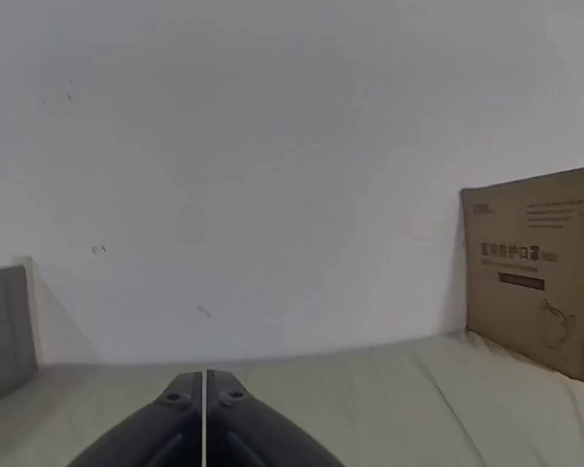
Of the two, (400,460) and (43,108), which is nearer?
(400,460)

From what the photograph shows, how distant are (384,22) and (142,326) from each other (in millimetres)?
1394

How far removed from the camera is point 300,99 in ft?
3.91

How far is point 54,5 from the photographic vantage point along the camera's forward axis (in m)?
1.04

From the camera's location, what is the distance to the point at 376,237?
1.23 metres

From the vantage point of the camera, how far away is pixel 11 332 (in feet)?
2.77

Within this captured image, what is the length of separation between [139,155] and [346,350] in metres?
0.93

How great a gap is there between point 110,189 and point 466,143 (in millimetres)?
1276

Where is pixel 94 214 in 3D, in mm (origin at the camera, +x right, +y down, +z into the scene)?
(-636, -59, 1081)

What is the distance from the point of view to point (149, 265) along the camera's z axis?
111.1 cm

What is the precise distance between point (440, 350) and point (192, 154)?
1.00m

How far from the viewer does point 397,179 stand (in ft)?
4.09

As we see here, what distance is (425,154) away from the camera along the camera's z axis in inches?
49.74

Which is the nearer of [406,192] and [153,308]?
[153,308]

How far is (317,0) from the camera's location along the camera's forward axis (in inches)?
47.44

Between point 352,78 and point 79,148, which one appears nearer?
point 79,148

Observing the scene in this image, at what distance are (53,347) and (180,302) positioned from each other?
49.5 cm

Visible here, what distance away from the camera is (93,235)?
1080 millimetres

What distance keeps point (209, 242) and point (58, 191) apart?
0.55 metres

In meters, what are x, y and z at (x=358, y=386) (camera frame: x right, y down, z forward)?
(0.182, 0.386, 0.899)

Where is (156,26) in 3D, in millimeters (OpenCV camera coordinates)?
(-445, -740, 1111)
